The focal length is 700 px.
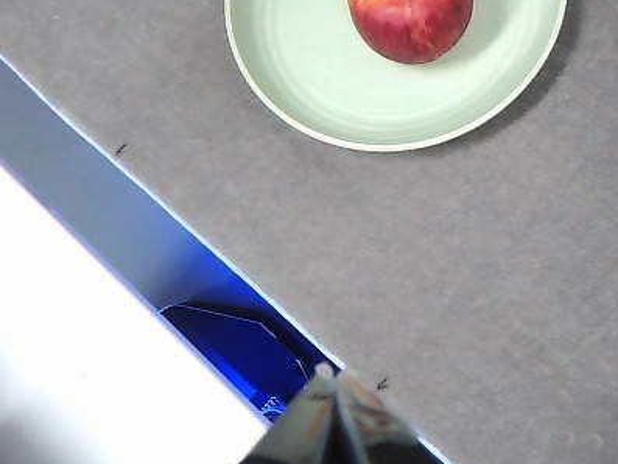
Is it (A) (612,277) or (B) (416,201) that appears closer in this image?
(A) (612,277)

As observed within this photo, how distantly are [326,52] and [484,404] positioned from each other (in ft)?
0.754

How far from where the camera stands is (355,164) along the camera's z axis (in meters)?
0.419

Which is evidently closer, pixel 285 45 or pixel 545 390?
pixel 545 390

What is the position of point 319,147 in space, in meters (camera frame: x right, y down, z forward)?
(0.007, -0.051, 0.426)

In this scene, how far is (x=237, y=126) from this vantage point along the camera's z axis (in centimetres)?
43.8

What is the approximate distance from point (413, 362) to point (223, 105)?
19.7 cm

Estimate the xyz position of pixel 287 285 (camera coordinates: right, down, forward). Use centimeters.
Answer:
(-1.3, 3.1, 40.8)

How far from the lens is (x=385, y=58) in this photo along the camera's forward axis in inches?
16.90

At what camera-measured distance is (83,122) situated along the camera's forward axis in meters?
0.457

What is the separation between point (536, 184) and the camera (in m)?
0.395

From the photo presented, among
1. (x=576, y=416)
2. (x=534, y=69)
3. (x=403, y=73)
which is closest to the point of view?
(x=576, y=416)

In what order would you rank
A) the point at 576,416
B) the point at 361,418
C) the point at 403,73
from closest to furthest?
the point at 361,418, the point at 576,416, the point at 403,73

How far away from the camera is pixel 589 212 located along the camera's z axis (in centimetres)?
38.6

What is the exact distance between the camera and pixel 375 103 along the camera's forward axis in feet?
1.387

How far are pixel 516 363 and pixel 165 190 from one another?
0.755ft

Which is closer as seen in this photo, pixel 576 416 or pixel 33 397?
pixel 576 416

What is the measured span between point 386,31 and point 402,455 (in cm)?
31.5

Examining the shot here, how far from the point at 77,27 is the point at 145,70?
60 millimetres

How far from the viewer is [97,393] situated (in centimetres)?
40.7

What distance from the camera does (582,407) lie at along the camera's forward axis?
1.185 ft

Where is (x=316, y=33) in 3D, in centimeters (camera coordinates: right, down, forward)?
(0.5, -12.3, 44.1)

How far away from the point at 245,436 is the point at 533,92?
0.257 meters
